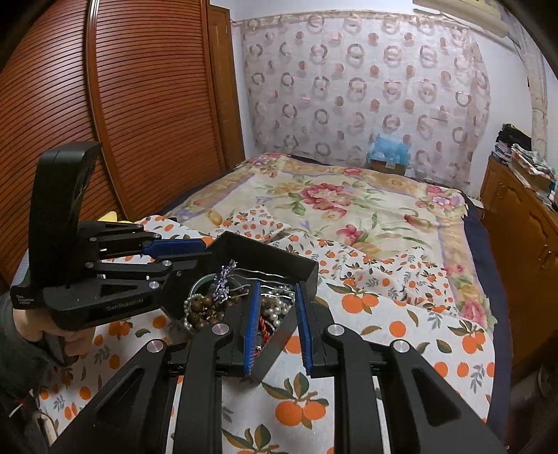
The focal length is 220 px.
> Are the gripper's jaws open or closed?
The gripper's jaws are open, with a gap between them.
> distance camera the orange-print bed seen at (400,314)
20.9 centimetres.
> Quick one: depth of the black jewelry box seen at (279,260)?
24.0 centimetres.
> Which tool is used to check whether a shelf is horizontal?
A spirit level
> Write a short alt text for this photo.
A hand holds a black device beside a dark box of jewelry on a patterned bed, with gripper jaws in the foreground.
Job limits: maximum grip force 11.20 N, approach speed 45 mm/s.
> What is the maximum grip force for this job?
The maximum grip force is 11.20 N.
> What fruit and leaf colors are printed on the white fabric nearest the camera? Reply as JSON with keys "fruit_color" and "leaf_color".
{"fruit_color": "orange", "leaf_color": "green"}
